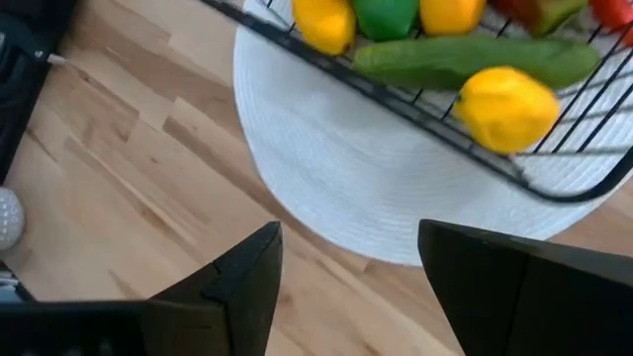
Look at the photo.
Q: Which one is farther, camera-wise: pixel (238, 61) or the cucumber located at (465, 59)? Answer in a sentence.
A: Between pixel (238, 61) and the cucumber located at (465, 59), the more distant from the lens is pixel (238, 61).
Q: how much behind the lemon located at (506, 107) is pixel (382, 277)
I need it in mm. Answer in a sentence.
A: The depth of pixel (382, 277) exceeds that of the lemon located at (506, 107) by 94 millimeters.
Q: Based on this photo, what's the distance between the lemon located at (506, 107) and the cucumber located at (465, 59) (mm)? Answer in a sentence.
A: The distance of the lemon located at (506, 107) from the cucumber located at (465, 59) is about 56 millimeters.
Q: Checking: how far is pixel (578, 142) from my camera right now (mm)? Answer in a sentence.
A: The distance between the lens and pixel (578, 142) is 242 millimeters.
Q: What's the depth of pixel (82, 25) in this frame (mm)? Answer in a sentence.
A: Pixel (82, 25) has a depth from the camera of 415 millimeters.
